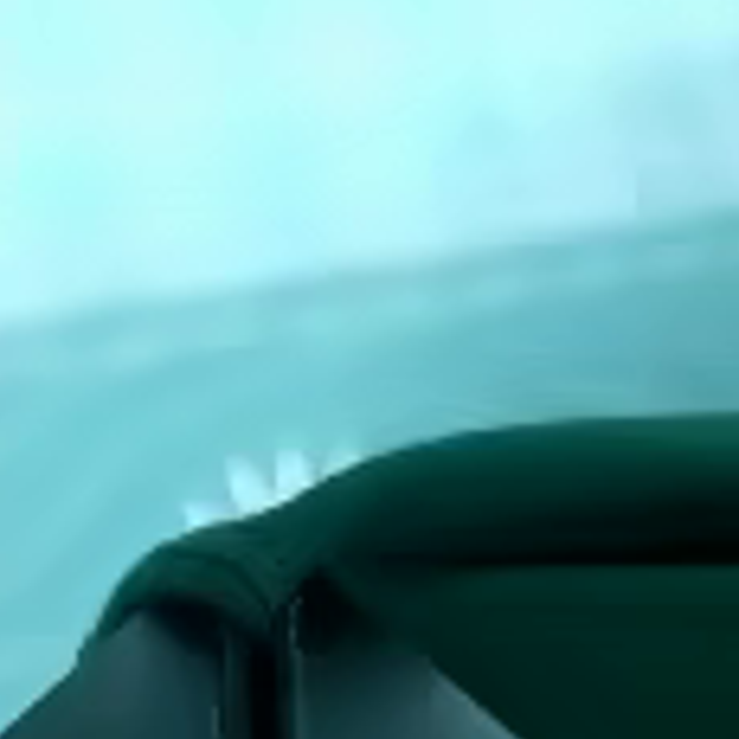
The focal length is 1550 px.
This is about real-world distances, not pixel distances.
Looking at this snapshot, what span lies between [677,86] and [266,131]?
0.16 meters

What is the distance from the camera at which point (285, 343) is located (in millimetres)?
565

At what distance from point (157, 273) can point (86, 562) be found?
0.12m

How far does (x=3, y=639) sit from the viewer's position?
0.52m

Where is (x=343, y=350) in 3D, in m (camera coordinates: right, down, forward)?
(-0.009, -0.007, 0.565)

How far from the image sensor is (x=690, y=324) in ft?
1.89

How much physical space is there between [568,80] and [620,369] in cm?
12.8

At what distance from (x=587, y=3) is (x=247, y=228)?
0.17 meters

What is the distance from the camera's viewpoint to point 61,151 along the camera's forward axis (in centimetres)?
59.6

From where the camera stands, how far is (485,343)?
1.867 feet

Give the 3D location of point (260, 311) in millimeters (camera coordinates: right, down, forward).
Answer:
(-40, -21, 571)

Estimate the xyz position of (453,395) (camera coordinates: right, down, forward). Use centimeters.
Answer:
(3.0, 0.9, 55.9)

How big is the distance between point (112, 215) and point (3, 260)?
4.5 cm

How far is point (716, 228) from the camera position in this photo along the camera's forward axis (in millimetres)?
592

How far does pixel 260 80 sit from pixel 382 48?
5.1 centimetres

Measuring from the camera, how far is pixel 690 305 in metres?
0.58

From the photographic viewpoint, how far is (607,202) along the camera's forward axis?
1.957 feet

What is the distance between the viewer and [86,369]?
0.56 m
